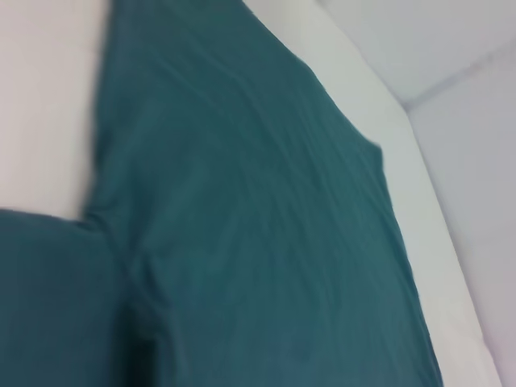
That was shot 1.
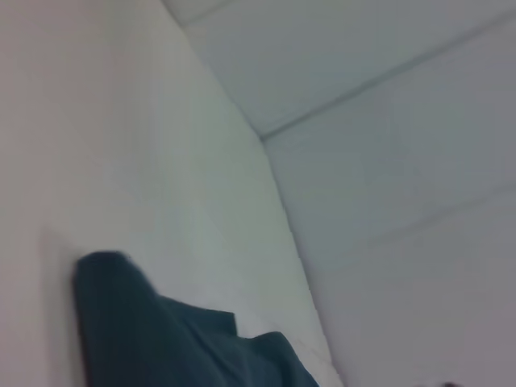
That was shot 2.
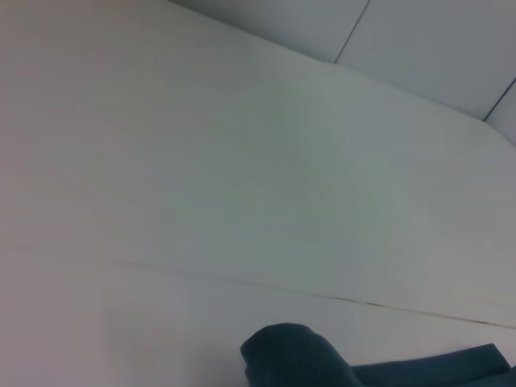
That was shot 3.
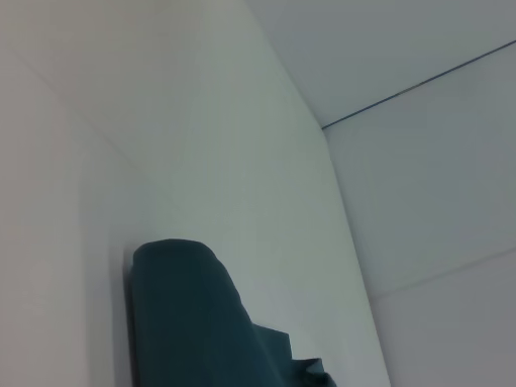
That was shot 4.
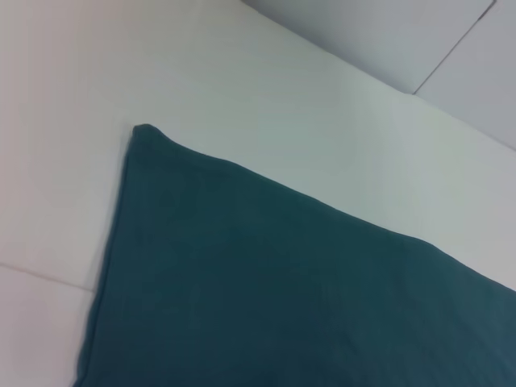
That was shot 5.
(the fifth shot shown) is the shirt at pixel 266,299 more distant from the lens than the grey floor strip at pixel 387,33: no
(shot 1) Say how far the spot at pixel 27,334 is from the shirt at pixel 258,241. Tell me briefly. approx 0.220 metres
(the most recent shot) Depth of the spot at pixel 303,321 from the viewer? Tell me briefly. About 0.357 metres.
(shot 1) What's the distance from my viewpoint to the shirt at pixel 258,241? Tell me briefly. Around 0.413 metres.
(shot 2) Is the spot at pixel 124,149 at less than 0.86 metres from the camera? yes
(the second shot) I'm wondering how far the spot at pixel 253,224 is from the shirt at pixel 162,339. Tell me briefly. Around 0.505 metres.
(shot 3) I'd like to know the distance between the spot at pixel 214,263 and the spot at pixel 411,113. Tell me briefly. 0.602 metres or so.
